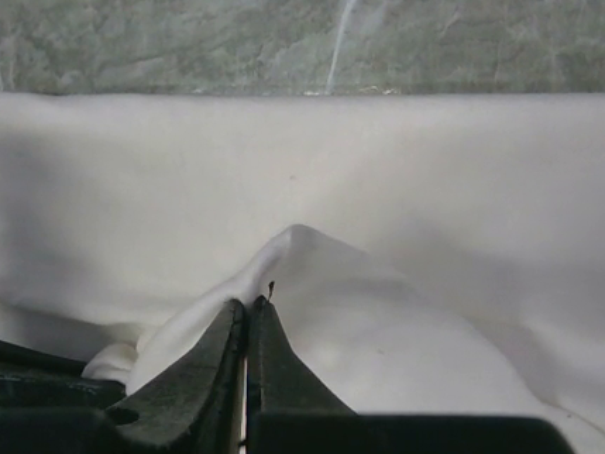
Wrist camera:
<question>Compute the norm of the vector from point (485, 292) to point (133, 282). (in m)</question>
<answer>Close to 0.150 m.</answer>
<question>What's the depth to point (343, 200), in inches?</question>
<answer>Somewhere near 7.8 in.</answer>
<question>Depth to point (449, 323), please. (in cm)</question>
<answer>Maybe 19.0 cm.</answer>
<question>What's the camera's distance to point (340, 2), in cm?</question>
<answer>Estimated at 18.8 cm.</answer>
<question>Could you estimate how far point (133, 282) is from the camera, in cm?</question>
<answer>Somewhere near 24.6 cm.</answer>
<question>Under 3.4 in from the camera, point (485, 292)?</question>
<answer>no</answer>
